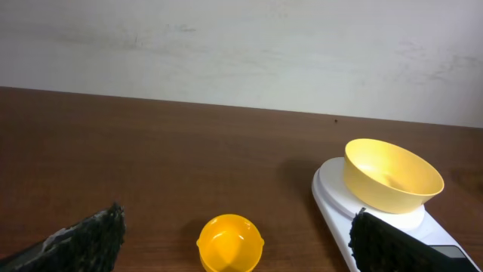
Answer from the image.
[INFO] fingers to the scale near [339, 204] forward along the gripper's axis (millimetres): 174
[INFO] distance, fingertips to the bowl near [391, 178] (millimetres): 351
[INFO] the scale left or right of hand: right
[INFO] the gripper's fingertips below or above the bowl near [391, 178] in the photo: below
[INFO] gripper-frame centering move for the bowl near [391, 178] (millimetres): 223 right and 145 down
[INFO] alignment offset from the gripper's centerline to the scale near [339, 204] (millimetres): 127 right and 145 down
